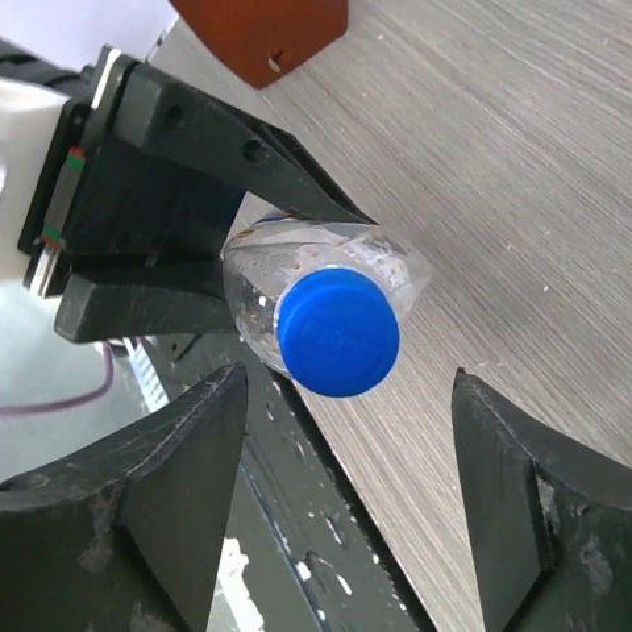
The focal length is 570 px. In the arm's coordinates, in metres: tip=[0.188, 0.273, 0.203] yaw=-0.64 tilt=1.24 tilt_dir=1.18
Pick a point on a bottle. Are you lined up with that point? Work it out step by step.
Bottle: at (324, 279)
Where the gripper would land if lowered straight down: (345, 382)
Error right in the picture ≈ 0.005 m (as if seen from straight overhead; perspective puts the point's pixel left of the landing spot)
Error up in the picture ≈ 0.022 m
Picture right, in the arm's axes = (cos(yaw), sin(yaw)) = (cos(-0.64), sin(-0.64)) = (0.802, -0.597)
Picture up, in the arm's axes = (-sin(yaw), cos(yaw)) = (0.597, 0.802)
Move = error right × picture right + error up × picture up = 0.005 × (0.802, -0.597) + 0.022 × (0.597, 0.802) = (0.017, 0.015) m
Target = tip + move = (0.188, 0.273) + (0.017, 0.015) = (0.205, 0.288) m
Length of the move = √(0.017² + 0.015²) = 0.023 m
Lined up (within 0.02 m)? 0.023 ≥ 0.02, so no
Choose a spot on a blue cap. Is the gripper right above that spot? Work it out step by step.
Blue cap: at (336, 323)
Where the gripper would land if lowered straight down: (345, 382)
Error right in the picture ≈ 0.007 m
Error up in the picture ≈ 0.012 m
Picture right, in the arm's axes = (cos(yaw), sin(yaw)) = (cos(-0.64), sin(-0.64)) = (0.802, -0.597)
Picture up, in the arm's axes = (-sin(yaw), cos(yaw)) = (0.597, 0.802)
Move = error right × picture right + error up × picture up = 0.007 × (0.802, -0.597) + 0.012 × (0.597, 0.802) = (0.013, 0.005) m
Target = tip + move = (0.188, 0.273) + (0.013, 0.005) = (0.201, 0.278) m
Length of the move = √(0.013² + 0.005²) = 0.014 m
Lined up (within 0.02 m)? 0.014 < 0.02, so yes
